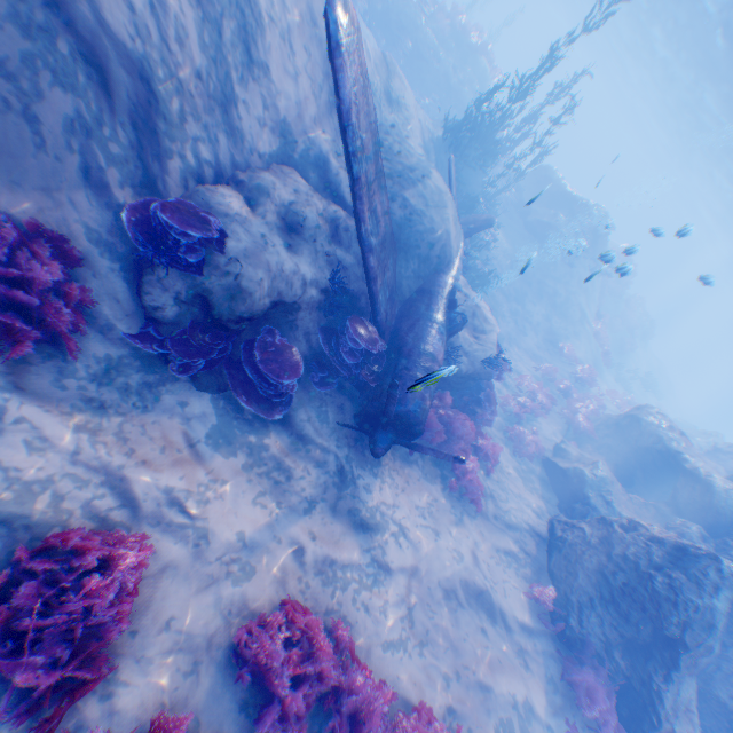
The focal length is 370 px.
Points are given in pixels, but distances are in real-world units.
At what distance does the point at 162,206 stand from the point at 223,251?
97cm

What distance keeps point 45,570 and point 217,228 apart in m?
4.57

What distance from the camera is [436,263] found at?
1090cm

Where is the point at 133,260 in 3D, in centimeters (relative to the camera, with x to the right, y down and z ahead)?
(-344, -157, 541)

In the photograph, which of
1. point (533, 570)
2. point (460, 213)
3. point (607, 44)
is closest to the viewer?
point (533, 570)

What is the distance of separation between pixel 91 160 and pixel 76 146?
212 millimetres

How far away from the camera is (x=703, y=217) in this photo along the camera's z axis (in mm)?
49219

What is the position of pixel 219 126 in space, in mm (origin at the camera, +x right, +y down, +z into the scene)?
(-2503, -4082, 6234)

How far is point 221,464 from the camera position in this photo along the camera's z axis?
5.68 meters

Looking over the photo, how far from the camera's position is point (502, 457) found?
1290cm

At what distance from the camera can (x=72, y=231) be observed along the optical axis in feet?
15.5

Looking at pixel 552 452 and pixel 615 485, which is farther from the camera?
pixel 552 452

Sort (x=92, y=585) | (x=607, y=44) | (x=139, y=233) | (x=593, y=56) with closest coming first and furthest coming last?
(x=92, y=585)
(x=139, y=233)
(x=607, y=44)
(x=593, y=56)

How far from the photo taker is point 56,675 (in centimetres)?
329

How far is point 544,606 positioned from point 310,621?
658 centimetres

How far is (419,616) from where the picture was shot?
6836 millimetres

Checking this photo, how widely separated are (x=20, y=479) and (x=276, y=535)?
3254 millimetres

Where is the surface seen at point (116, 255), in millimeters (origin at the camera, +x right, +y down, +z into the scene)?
(-3553, -1569, 5203)

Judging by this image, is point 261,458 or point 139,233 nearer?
point 139,233

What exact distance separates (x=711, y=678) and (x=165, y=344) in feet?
47.3

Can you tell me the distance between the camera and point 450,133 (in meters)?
15.7

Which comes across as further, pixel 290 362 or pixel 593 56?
pixel 593 56

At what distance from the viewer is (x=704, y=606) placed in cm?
717
